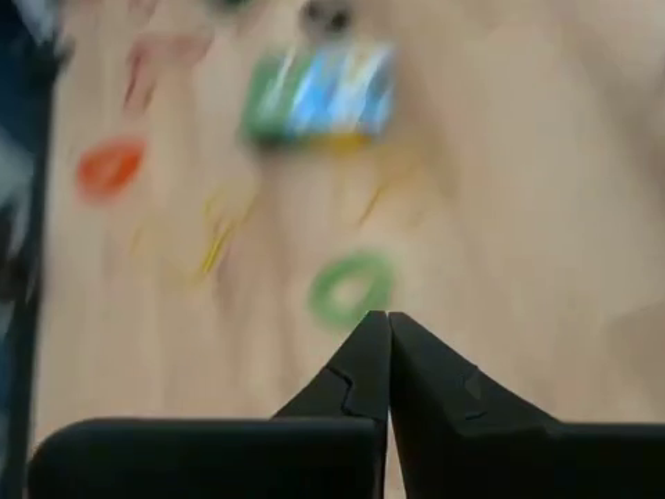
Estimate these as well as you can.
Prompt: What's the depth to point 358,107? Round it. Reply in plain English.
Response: It's about 32 cm away.

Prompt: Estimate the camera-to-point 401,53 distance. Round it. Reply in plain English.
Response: Depth: 37 cm.

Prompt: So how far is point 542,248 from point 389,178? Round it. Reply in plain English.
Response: My estimate is 11 cm.

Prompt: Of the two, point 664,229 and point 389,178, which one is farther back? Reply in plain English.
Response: Point 389,178, by depth.

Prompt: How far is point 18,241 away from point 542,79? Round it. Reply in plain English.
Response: Close to 43 cm.

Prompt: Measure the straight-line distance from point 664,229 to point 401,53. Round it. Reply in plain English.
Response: Around 23 cm, point to point.

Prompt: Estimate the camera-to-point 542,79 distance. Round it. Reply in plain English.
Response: I'd estimate 32 cm.

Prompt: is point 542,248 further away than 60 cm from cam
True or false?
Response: False

